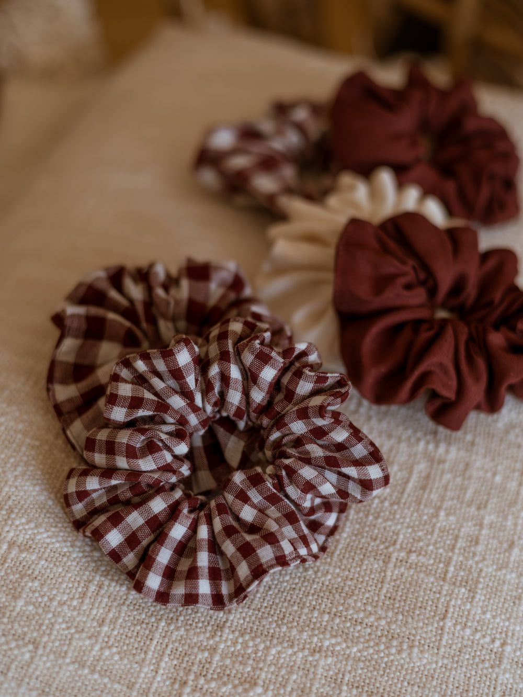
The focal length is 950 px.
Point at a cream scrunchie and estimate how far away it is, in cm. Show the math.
Location: (316, 251)
Edge pixels: (280, 315), (390, 169)
Size in pixels = √((390 − 280)² + (315 − 169)²) = 183 px
Real size ≈ 8.8 cm
Depth = focal length × real size ÷ size in pixels = 950 × 8.8 ÷ 183 = 45.7 cm
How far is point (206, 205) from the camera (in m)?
0.52
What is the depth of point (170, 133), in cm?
56.2
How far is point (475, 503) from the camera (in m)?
0.40
